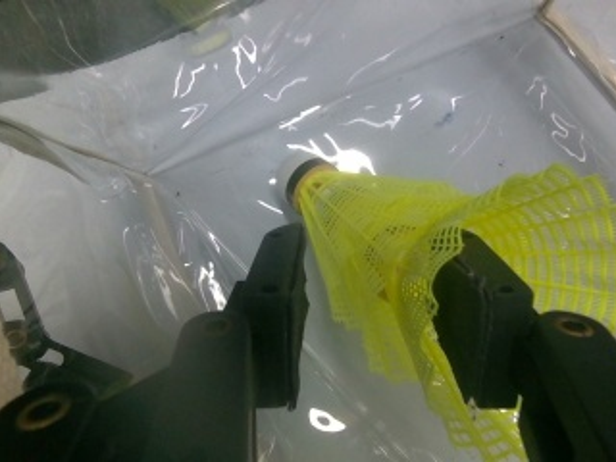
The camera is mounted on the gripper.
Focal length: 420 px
Not the pixel distance, the real one: how far is point 230,158 from point 210,162, in cm? No need to be exact. Return JSON.
Answer: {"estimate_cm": 1}
I'd like the distance from the camera to point 230,158. Use cm. No need to be exact. Return JSON.
Answer: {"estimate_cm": 22}
In this image, which is closer: point 185,299 or point 233,102? Return JSON.
Answer: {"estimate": "point 185,299"}
How far is point 210,162 from where the picture was taken, in cm? No need to be exact. Return JSON.
Answer: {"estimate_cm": 22}
What's the distance to point 382,162 from the camera position, in cm? No need to be exact. Return JSON.
Answer: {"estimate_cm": 21}
Estimate the distance between the camera and point 520,153. Use cm. No need to be exact. Return JSON.
Answer: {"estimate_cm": 21}
